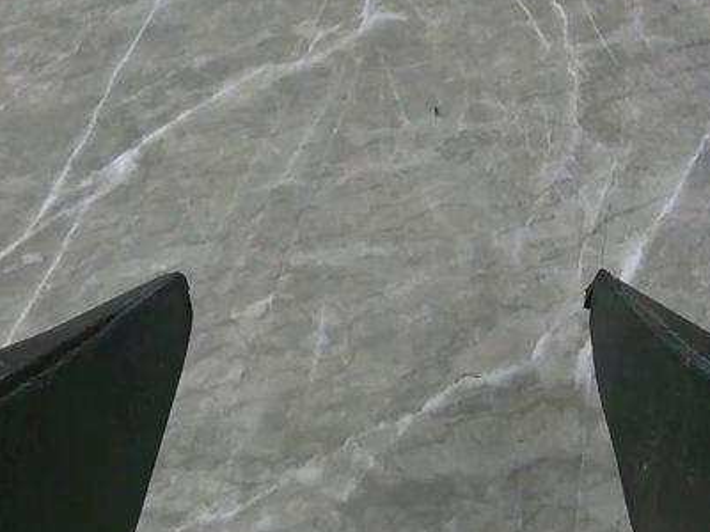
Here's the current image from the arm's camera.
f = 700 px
the point at (504, 440) compared to the point at (341, 176), nearer ... The point at (504, 440)
the point at (554, 352) distance from lens ... 9.5 inches
the point at (464, 94) depth value ... 12.1 inches
depth to the point at (504, 68) ... 12.2 inches
the point at (620, 414)/the point at (265, 343) farther from lens ... The point at (265, 343)
